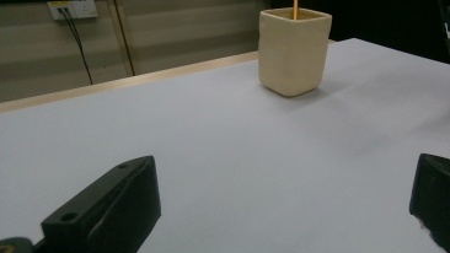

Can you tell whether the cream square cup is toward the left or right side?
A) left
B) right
B

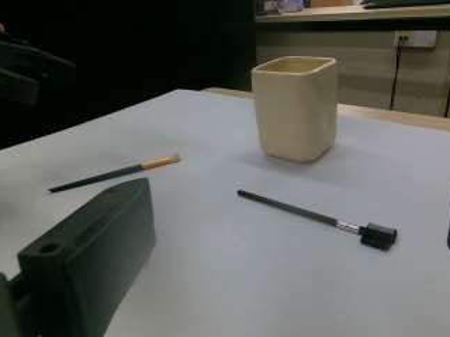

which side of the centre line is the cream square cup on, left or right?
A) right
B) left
A

